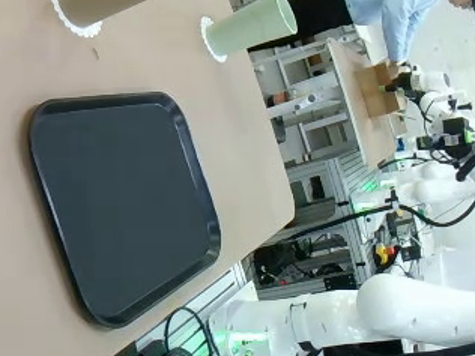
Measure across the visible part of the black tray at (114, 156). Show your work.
True span ≈ 26.4 cm
Edges: (94, 98), (160, 298)
Span in pixels = sqrt((160 - 94)^2 + (298 - 98)^2) = 211 px
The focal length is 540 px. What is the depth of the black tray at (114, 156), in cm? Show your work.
Distance = focal length * true span / span in pixels = 540 * 26.4 / 211 = 67.6 cm
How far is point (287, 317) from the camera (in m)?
1.060
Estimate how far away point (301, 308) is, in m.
1.051
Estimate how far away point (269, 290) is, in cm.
273.9
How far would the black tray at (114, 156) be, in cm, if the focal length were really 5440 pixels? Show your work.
Distance = focal length * true span / span in pixels = 5440 * 26.4 / 211 = 680.6 cm
